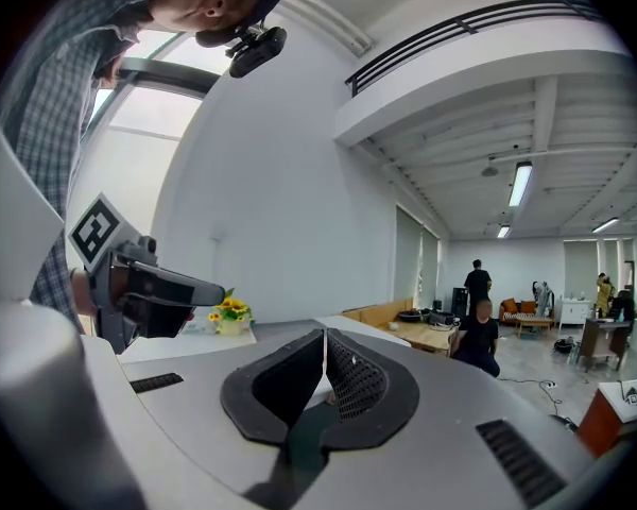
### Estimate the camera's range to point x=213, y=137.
785 millimeters

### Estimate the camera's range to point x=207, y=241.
815 millimeters

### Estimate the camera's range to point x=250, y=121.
914 millimeters

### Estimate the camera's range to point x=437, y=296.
4061 millimeters

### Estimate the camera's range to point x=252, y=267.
974 millimeters

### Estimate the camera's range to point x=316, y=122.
1274 millimeters

